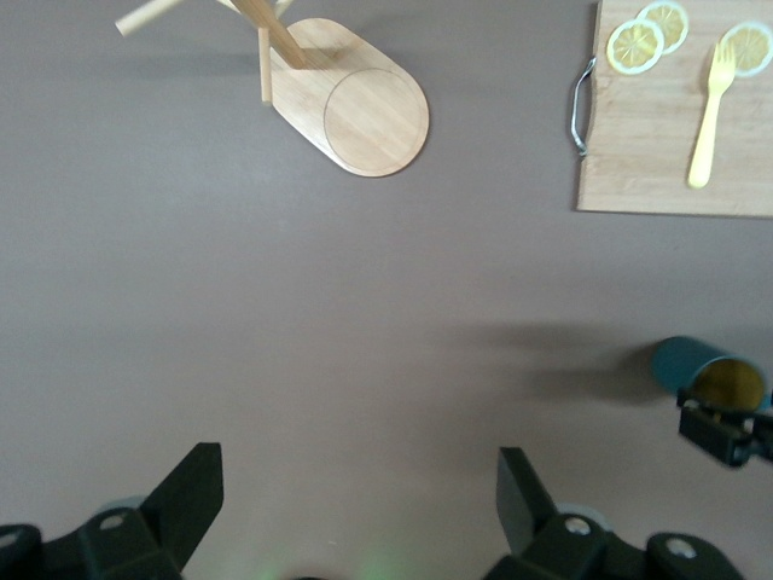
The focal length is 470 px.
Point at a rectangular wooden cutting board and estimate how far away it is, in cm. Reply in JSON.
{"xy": [647, 114], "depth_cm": 54.3}
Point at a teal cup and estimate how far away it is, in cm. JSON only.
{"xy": [728, 381], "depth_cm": 54.1}
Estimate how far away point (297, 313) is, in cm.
62.8
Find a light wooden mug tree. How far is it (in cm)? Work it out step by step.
Pixel: (347, 97)
Opposite edges: (283, 118), (353, 34)
Size in the image = √((353 - 283)² + (118 - 34)²) = 109 px
True size ≈ 12.9 cm
Distance = focal length × true size / size in the image = 470 × 12.9 / 109 = 55.6 cm
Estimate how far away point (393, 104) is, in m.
0.57
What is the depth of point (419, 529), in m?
0.67
